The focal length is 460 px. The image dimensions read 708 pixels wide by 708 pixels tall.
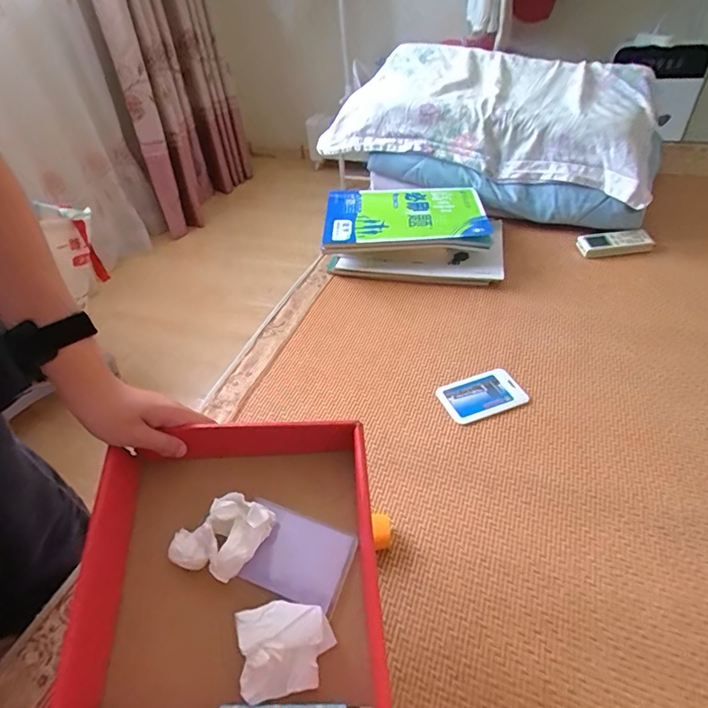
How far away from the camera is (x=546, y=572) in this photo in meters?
0.451

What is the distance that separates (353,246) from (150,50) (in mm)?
1580

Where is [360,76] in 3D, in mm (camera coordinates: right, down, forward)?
(29, -1163, 1913)

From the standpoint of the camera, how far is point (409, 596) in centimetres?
44.4

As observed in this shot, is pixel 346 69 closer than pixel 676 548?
No

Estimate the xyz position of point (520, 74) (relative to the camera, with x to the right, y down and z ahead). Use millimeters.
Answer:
(364, -612, 997)

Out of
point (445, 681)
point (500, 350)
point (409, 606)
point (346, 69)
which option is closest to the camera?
point (445, 681)

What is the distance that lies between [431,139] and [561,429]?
658mm

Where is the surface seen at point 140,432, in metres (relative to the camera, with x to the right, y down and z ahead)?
(-0.183, 0.068, 0.391)

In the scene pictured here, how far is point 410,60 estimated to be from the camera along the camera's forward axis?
107.4 centimetres

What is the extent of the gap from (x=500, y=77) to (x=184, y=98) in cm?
148.7

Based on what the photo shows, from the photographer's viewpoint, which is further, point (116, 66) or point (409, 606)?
point (116, 66)

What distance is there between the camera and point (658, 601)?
425mm

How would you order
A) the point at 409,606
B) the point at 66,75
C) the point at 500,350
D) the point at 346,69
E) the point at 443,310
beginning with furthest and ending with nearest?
1. the point at 346,69
2. the point at 66,75
3. the point at 443,310
4. the point at 500,350
5. the point at 409,606

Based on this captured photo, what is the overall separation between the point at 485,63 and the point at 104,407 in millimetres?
1086

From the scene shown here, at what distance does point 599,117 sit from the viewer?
0.856 m

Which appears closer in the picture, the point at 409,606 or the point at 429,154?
the point at 409,606

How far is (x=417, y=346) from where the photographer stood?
696 mm

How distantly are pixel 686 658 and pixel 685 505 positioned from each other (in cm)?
15.3

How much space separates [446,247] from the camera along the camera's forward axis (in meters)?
0.815

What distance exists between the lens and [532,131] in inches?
33.16

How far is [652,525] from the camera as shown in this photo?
47.6 cm

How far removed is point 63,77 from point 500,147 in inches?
58.16
